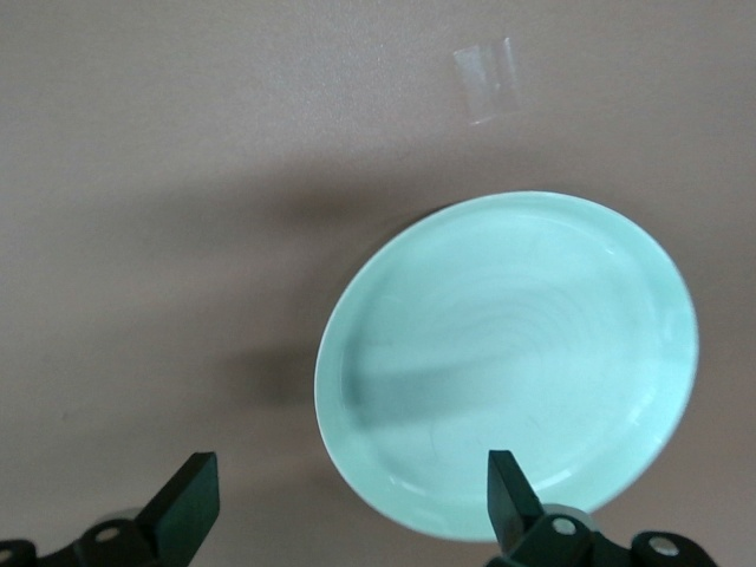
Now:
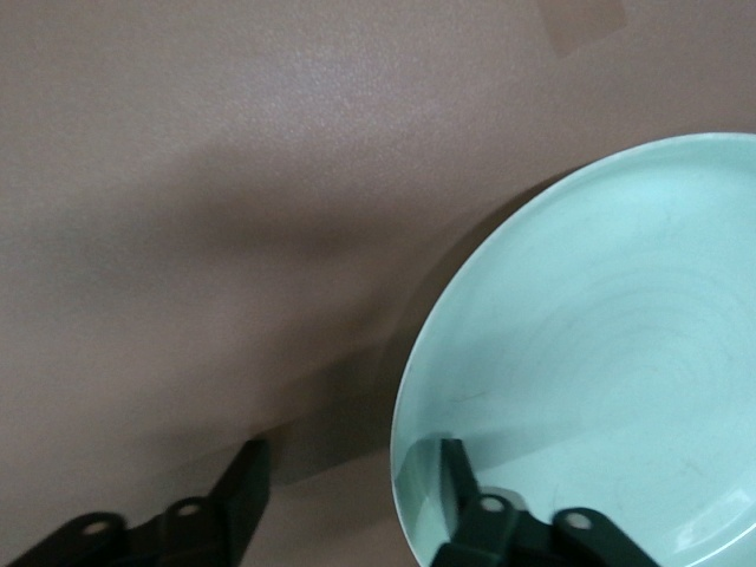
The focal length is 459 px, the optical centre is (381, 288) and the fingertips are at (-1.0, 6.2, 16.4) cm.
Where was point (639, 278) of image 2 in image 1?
[509, 280]
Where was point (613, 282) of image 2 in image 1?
[491, 280]
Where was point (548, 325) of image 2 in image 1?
[442, 301]
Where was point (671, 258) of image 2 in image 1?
[533, 270]
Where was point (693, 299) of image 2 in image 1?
[546, 302]
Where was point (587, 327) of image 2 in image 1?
[469, 308]
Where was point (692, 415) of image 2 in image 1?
[537, 384]
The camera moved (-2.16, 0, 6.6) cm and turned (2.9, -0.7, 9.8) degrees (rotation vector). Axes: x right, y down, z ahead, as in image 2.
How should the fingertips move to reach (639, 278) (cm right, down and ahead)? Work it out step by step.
Match in image 1: (509, 280)
Lens distortion: small
Without the rotation = (509, 280) rotated by (-2.9, 0.7, -9.8) degrees = (514, 281)
Shift in x = 514 - 639 = -125 px
Pixels from centre = 514 - 381 = 133 px
Depth = (focal length * move right - pixels from centre * move ahead) / shift = (459 * (-2.16) - 133 * 6.6) / (-125) = (-991.44 - 877.8) / (-125) = -1869.24 / (-125) = 15.0 cm
Right of the camera = (x - centre x) * depth / focal length = (639 - 381) * 15.0 / 459 = 8.4 cm
Down from the camera = (y - centre y) * depth / focal length = (278 - 288) * 15.0 / 459 = -0.3 cm
Offset = (right, down, depth) - fingertips = (8.4, -0.3, 15.0) - (-1.0, 6.2, 16.4) = (9.4, -6.5, -1.4) cm
Between the fingers? no
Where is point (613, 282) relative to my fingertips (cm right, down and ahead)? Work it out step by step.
Match in image 1: (491, 280)
Lens distortion: small
Without the rotation = (491, 280) rotated by (-2.9, 0.7, -9.8) degrees = (496, 284)
Shift in x = 496 - 613 = -117 px
Pixels from centre = 496 - 381 = 115 px
Depth = (focal length * move right - pixels from centre * move ahead) / shift = (459 * (-2.16) - 115 * 6.6) / (-117) = (-991.44 - 759) / (-117) = -1750.44 / (-117) = 15.0 cm
Right of the camera = (x - centre x) * depth / focal length = (613 - 381) * 15.0 / 459 = 7.6 cm
Down from the camera = (y - centre y) * depth / focal length = (282 - 288) * 15.0 / 459 = -0.2 cm
Offset = (right, down, depth) - fingertips = (7.6, -0.2, 15.0) - (-1.0, 6.2, 16.4) = (8.6, -6.4, -1.4) cm
Between the fingers? no
